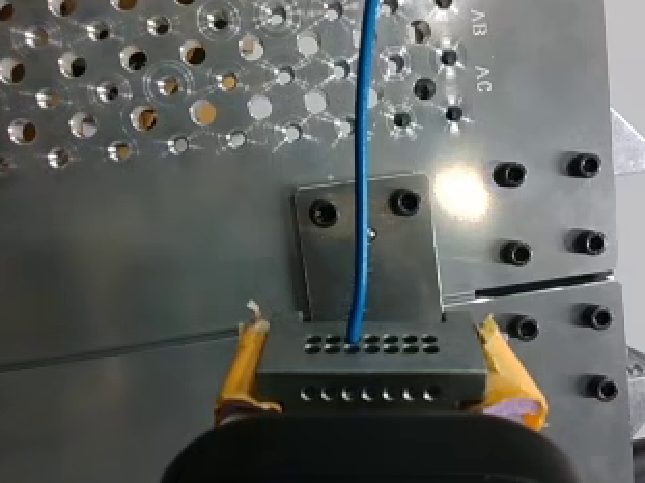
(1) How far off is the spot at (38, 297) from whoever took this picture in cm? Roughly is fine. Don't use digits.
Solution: Twenty-three centimetres.
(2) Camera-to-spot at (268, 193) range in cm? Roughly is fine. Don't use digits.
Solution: Twenty-three centimetres.
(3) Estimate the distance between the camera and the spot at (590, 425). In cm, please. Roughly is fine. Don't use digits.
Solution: Twenty-five centimetres.
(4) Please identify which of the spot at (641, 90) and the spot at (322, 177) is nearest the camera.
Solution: The spot at (322, 177).
